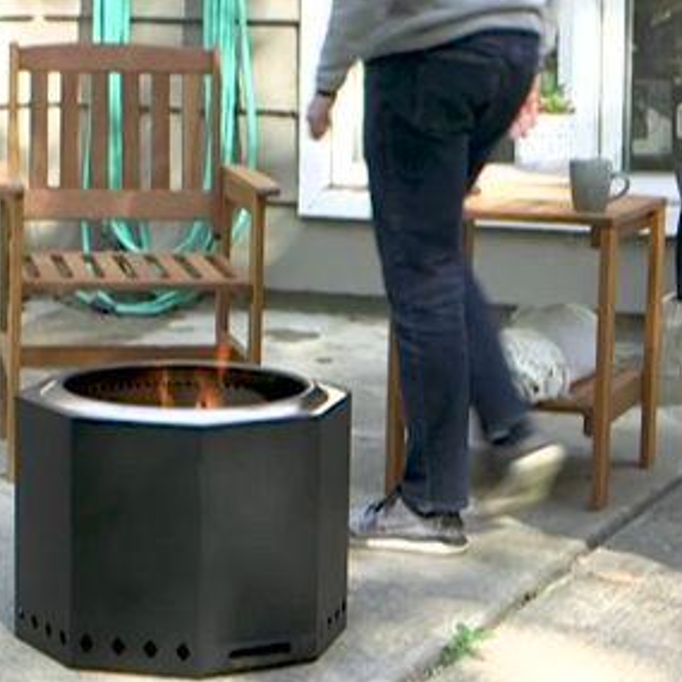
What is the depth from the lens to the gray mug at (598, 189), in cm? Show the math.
Edge pixels: (569, 186), (629, 186)
Physical size parallel to the image plane: about 11.1 cm
Size in pixels = 629 - 569 = 60 px
Focal length: about 2580 px
Distance from the camera = focal length * physical size / size in pixels = 2580 * 11.1 / 60 = 477.3 cm
